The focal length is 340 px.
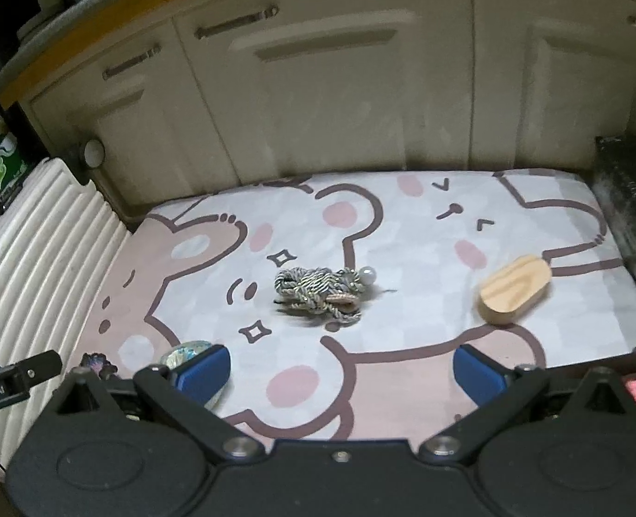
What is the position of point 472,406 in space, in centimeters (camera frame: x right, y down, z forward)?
(12.6, 12.3, 24.7)

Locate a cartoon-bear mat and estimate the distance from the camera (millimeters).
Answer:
(384, 237), 399 millimeters

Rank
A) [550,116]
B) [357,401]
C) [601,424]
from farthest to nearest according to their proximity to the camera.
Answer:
[550,116]
[357,401]
[601,424]

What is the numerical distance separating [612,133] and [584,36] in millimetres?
161

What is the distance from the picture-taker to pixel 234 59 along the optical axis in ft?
1.208

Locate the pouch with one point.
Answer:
(189, 351)

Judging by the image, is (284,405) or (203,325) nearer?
(284,405)

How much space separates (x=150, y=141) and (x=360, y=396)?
46.9cm

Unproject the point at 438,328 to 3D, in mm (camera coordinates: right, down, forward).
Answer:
(112, 66, 306)

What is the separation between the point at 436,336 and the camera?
301 millimetres

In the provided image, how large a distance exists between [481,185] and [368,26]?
249 mm

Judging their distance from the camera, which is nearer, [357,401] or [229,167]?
[357,401]

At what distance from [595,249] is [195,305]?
1.604 ft

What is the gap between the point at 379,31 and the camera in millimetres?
321

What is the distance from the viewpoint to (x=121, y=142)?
47.8 centimetres

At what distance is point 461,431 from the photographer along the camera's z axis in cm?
5.6

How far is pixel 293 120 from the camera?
0.434m

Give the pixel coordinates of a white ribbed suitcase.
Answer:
(27, 256)

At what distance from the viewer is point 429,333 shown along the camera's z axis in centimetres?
30.5

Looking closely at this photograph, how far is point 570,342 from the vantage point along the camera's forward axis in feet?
0.846

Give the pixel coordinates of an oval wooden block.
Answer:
[513,295]
